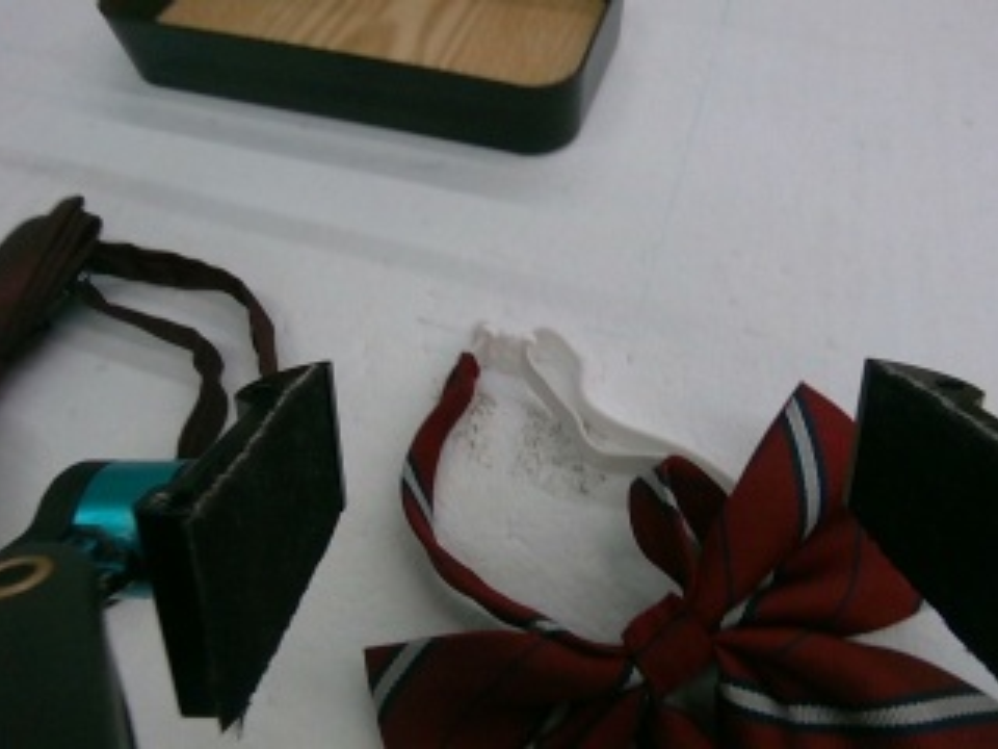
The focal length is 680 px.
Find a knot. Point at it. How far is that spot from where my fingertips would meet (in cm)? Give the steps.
Where the fingertips would meet: at (576, 413), depth: about 11.2 cm
Knot: at (668, 638), depth: about 14.2 cm
Ahead = object depth - fingertip depth = 14.2 - 11.2 = 3.0 cm
Right of the fingertips: about 2.2 cm
Down from the fingertips: about 4.9 cm
Total distance = sqrt(ahead^2 + right^2 + down^2) = sqrt(3.0^2 + 2.2^2 + 4.9^2) = 6.2 cm
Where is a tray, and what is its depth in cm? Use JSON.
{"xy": [350, 76], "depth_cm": 24.7}
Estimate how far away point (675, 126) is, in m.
0.26
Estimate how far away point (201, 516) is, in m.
0.06
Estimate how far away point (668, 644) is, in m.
0.14
